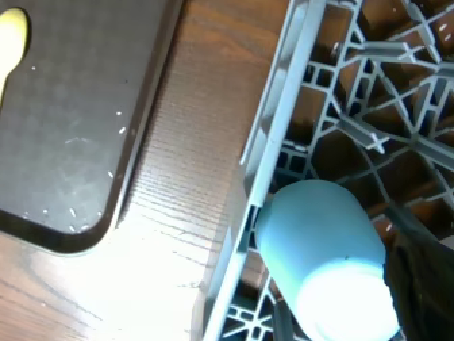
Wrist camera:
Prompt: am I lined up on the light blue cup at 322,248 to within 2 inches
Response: No.

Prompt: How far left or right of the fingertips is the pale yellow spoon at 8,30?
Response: Centering the tool tip on the pale yellow spoon at 8,30 calls for a sideways translation of 5.3 inches to the left.

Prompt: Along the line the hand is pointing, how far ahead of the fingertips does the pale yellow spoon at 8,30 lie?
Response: The axial distance from the jaws to the pale yellow spoon at 8,30 is 11.1 inches.

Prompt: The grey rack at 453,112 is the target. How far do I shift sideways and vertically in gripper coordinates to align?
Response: Aligning the claw with the grey rack at 453,112 in the end effector's frame takes 7.8 inches to the right and 2.3 inches down.

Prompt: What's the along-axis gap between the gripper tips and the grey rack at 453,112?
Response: Measured along the approach axis, the fingertips are short of the grey rack at 453,112 by 8.1 inches.

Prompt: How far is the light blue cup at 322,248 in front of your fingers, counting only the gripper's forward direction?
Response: The remaining forward travel before the fingers are even with the light blue cup at 322,248 is 4.2 inches.

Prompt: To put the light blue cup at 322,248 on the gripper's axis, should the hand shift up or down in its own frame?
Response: For pointing at the light blue cup at 322,248, the required vertical shift in the gripper's frame is down.

